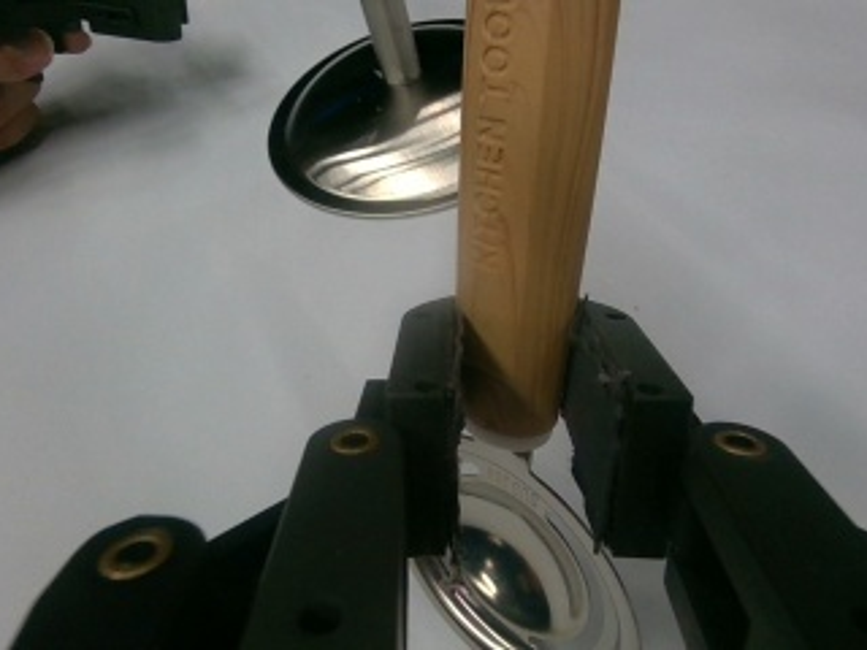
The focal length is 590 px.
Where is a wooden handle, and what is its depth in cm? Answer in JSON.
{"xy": [540, 41], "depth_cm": 7.6}
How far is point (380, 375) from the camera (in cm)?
21.1
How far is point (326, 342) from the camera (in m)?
0.222
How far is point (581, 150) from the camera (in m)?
0.083
